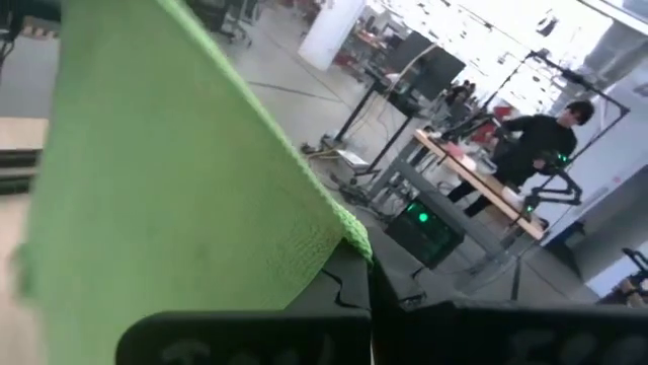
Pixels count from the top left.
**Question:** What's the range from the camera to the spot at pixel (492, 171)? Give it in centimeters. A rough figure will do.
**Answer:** about 298 centimeters

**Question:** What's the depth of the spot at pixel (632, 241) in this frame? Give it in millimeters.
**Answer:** about 4422 millimeters

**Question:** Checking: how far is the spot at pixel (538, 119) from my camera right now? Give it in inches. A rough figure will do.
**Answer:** about 130 inches

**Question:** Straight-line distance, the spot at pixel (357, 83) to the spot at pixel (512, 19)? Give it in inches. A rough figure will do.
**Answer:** about 96 inches

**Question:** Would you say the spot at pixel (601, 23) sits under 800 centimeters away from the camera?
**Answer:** yes

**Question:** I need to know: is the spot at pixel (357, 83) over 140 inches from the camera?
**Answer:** yes

